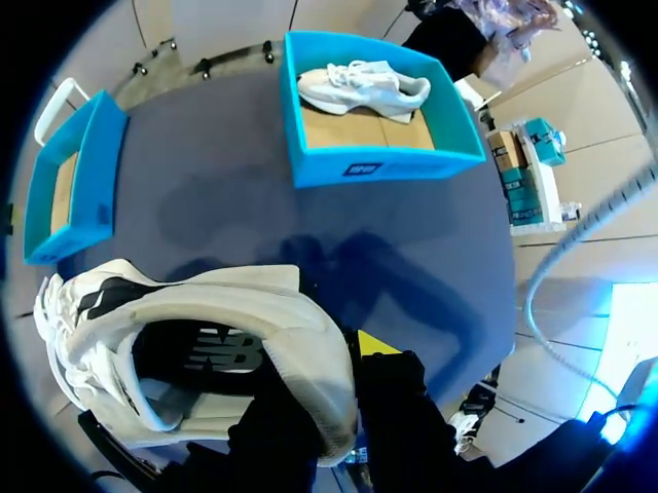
what depth is the spot at 365,303 at
In cm, please. -> about 40.5 cm
Let me know the depth of the spot at 338,148. In cm, please. -> about 24.9 cm
Is it more than 20 cm from the camera to the spot at 375,177? -> yes
The spot at 438,84 is how far from the camera? In cm, please. -> about 37.7 cm
Which is at less depth: the spot at 345,155 or the spot at 467,167? -> the spot at 345,155
What depth does the camera see the spot at 417,81 at? In cm, please. -> about 34.5 cm
Work out how far the spot at 365,303 is from the spot at 338,148. In cm, please. -> about 28.1 cm
What's the distance between the spot at 467,167 and the spot at 345,155? In cm, please. -> about 30.4 cm
